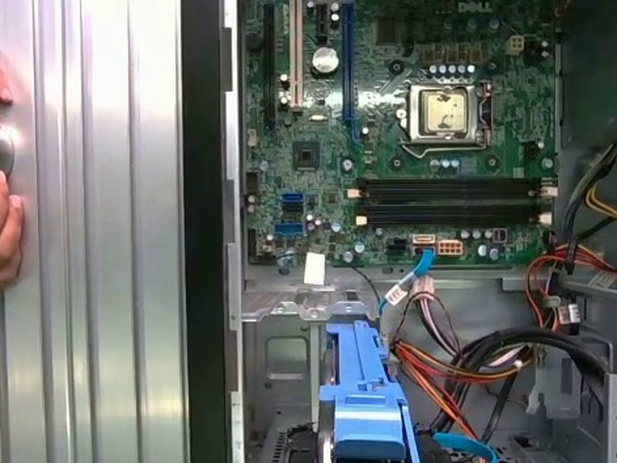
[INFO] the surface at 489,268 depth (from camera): 41.3 cm
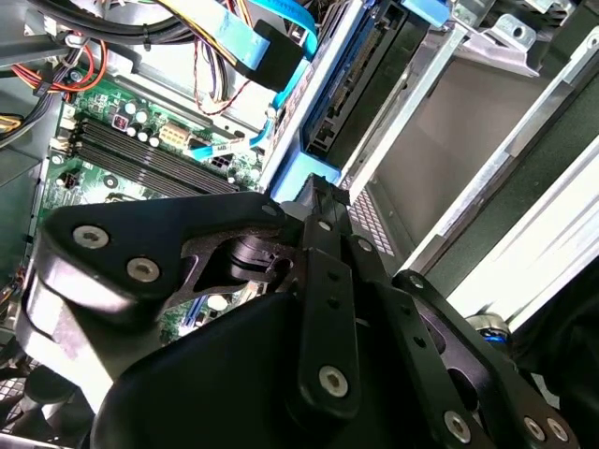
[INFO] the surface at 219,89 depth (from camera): 26.9 cm
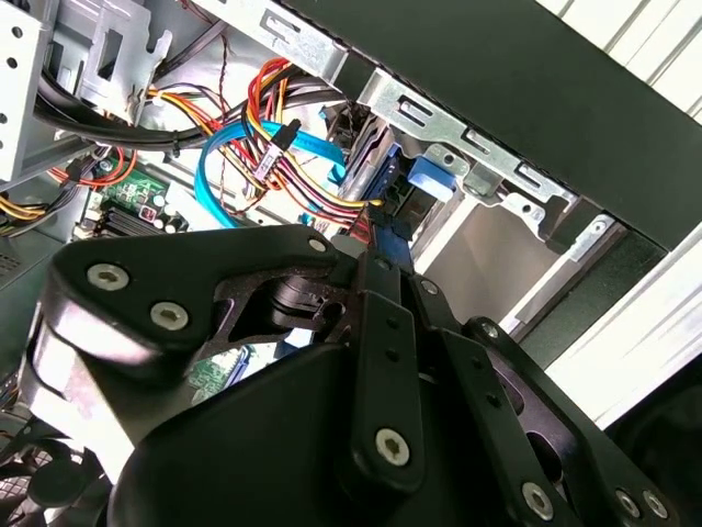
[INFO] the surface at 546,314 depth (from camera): 16.9 cm
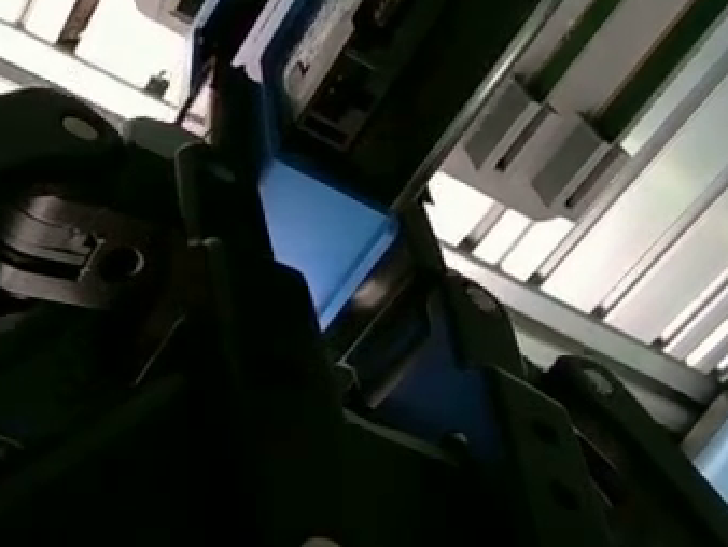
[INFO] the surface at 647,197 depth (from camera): 40.1 cm
